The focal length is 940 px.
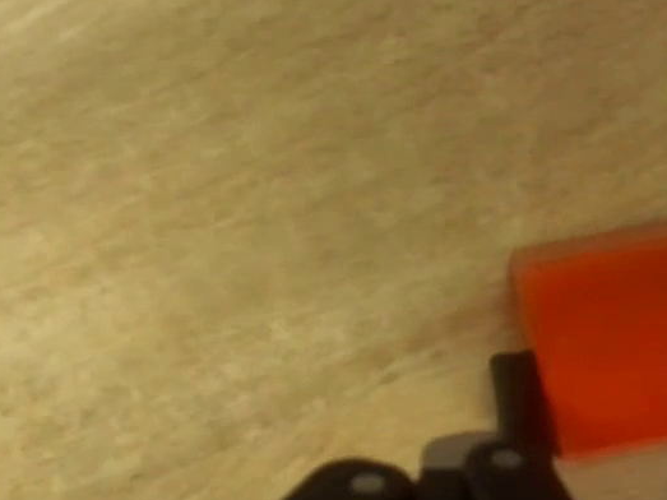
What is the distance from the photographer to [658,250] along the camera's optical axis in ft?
0.464

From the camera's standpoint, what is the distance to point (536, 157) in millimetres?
171

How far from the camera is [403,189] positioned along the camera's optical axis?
0.173 meters

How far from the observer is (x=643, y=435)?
14.3 cm

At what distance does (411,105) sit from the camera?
17.2cm

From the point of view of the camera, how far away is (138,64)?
0.573 feet

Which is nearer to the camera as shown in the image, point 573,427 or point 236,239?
point 573,427

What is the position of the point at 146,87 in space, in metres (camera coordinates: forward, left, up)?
(0.175, 0.033, 0.029)

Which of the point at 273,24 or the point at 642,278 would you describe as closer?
the point at 642,278

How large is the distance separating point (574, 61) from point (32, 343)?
11.2 centimetres

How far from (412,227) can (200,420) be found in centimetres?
5.4

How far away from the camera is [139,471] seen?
0.180m

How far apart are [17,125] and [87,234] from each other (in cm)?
2.2

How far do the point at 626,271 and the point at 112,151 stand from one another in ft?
0.307

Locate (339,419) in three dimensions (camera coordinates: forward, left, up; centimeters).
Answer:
(17.7, -0.1, -3.2)

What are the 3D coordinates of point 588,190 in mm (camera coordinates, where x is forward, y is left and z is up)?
(171, -47, 11)

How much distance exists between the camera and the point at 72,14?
17.5 centimetres

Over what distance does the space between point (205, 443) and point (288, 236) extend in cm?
4.2

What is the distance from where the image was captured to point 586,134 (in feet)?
0.557

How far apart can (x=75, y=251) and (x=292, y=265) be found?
39 mm

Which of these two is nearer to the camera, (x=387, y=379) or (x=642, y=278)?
(x=642, y=278)
